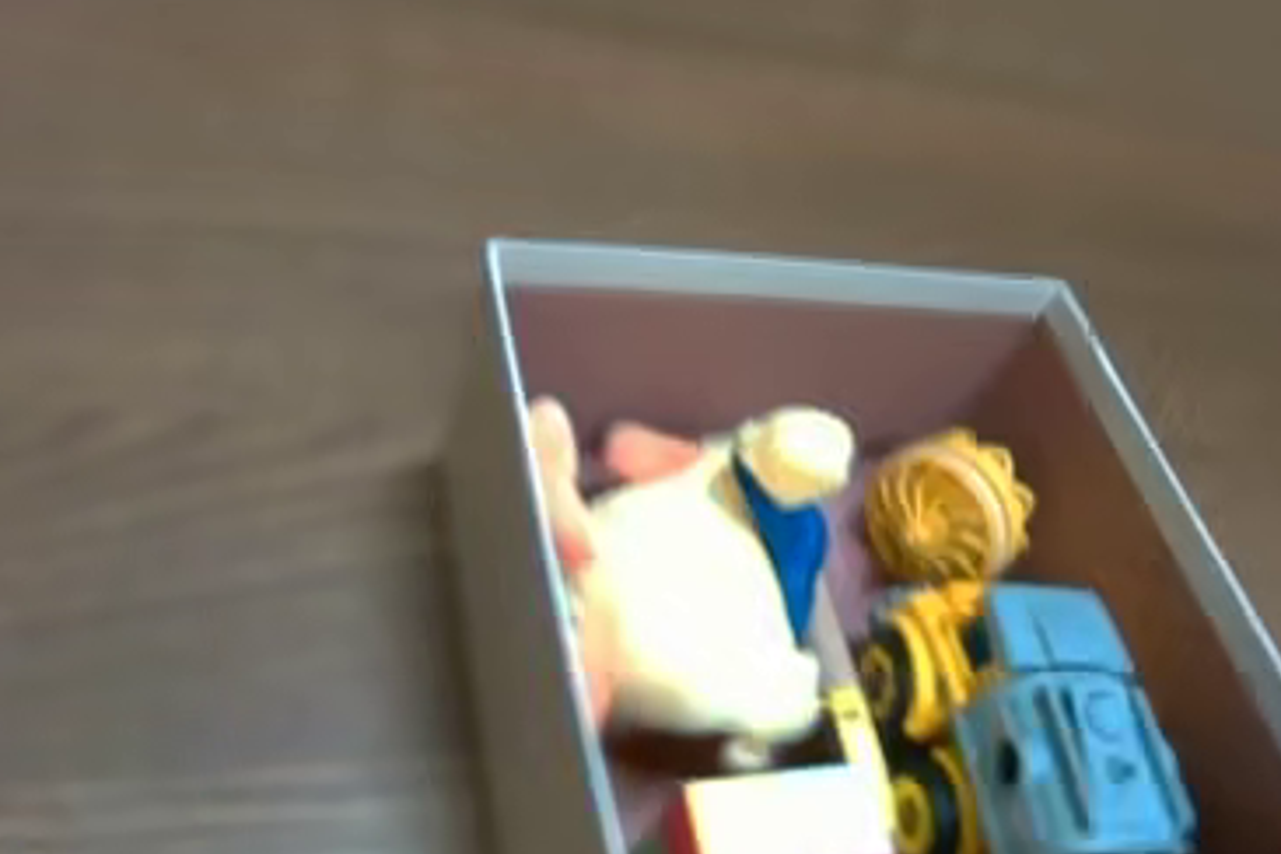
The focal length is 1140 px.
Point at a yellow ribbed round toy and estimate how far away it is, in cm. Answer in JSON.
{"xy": [946, 498], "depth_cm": 36.5}
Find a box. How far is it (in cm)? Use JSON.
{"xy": [684, 341], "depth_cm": 34.2}
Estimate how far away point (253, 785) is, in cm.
29.2
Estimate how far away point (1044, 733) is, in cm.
29.0
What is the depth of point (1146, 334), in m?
0.525
